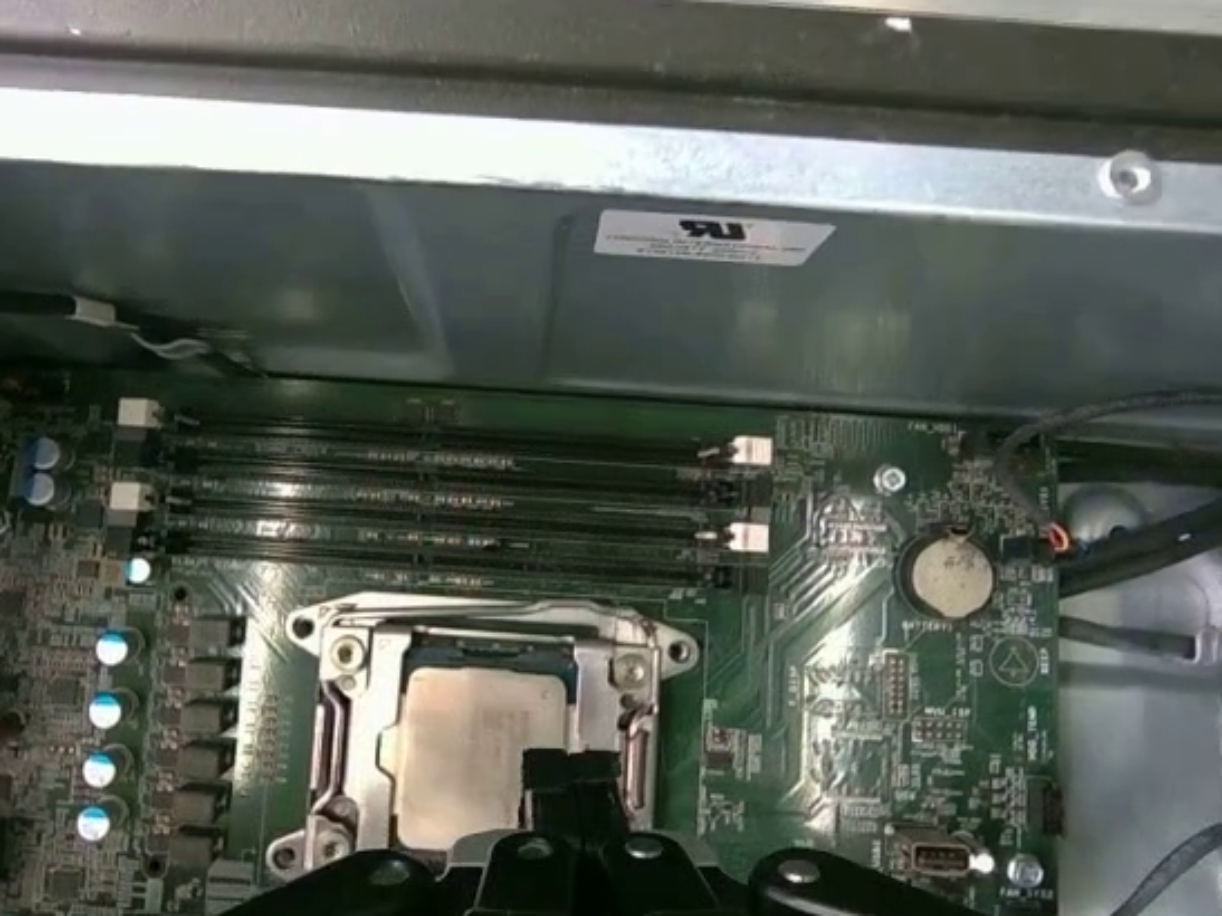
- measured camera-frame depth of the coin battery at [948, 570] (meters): 0.22
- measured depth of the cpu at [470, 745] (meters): 0.21
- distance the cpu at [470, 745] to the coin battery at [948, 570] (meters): 0.12
